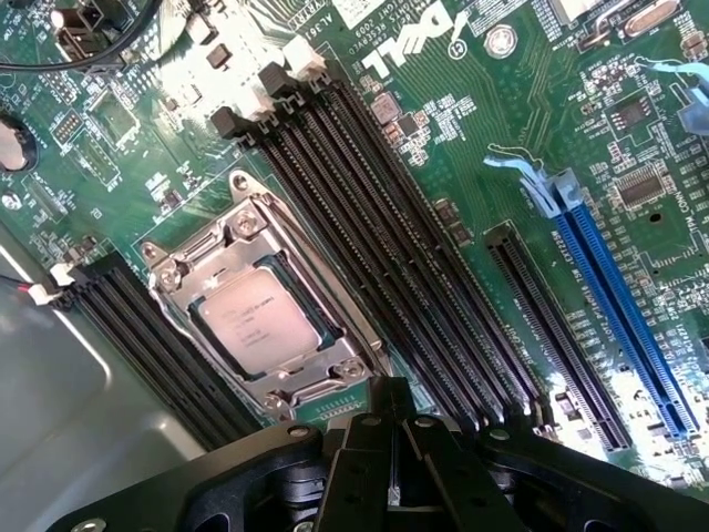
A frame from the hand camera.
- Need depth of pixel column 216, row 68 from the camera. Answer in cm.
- 14.0cm
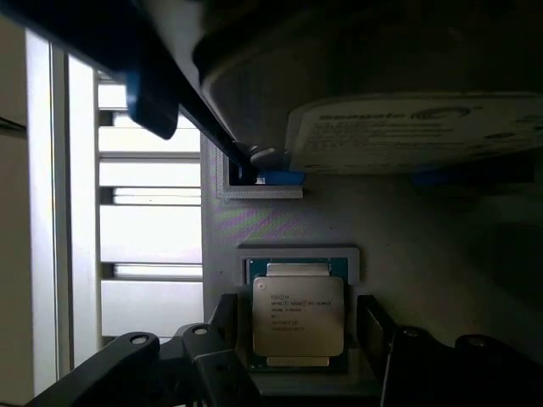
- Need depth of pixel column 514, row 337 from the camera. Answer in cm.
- 16.1cm
